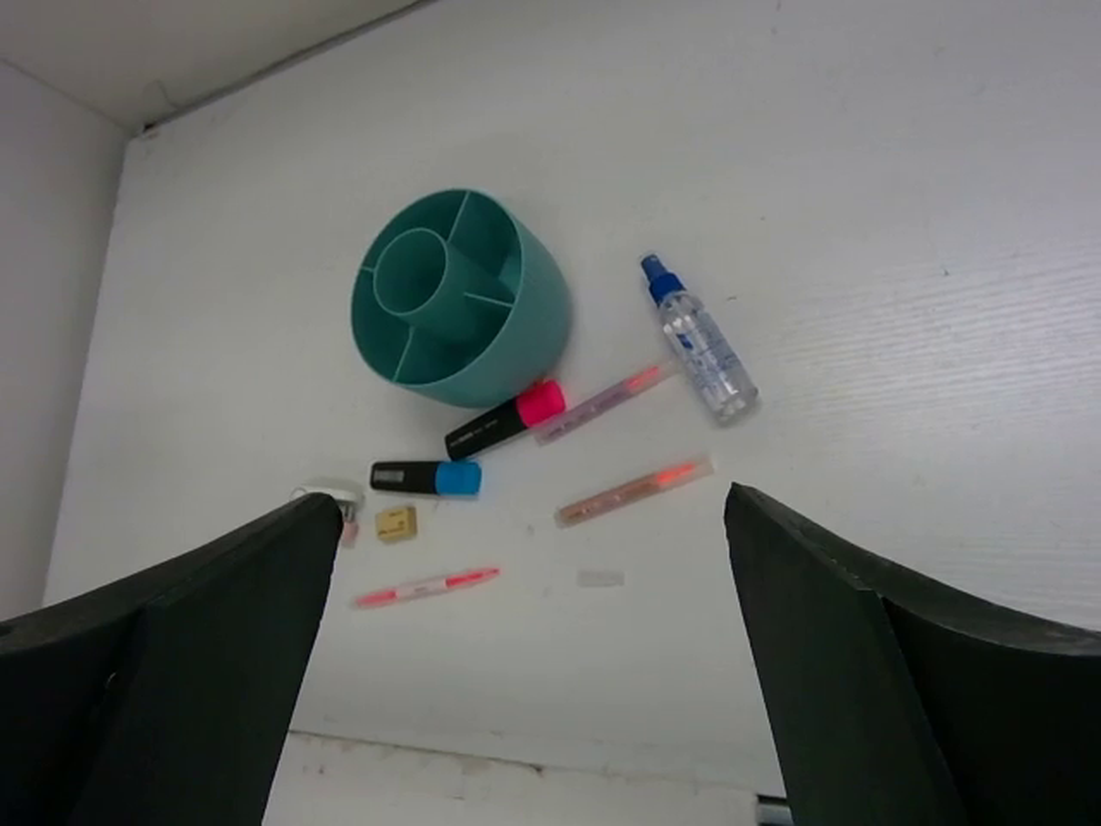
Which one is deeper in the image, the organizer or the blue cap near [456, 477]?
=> I'd go with the blue cap.
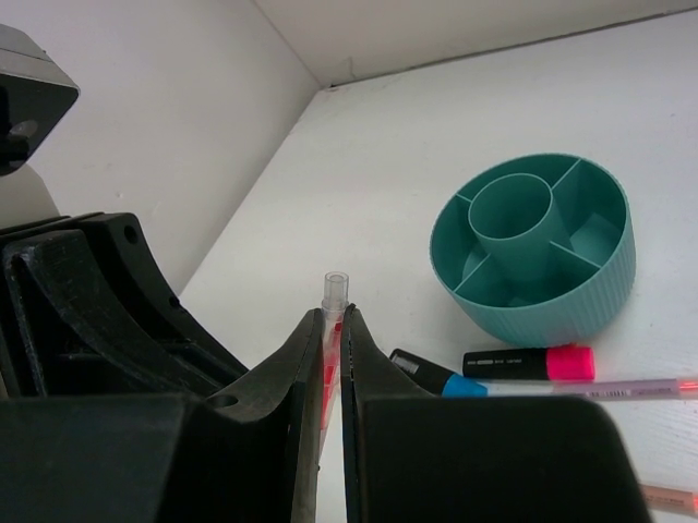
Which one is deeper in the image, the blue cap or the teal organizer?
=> I'd go with the blue cap.
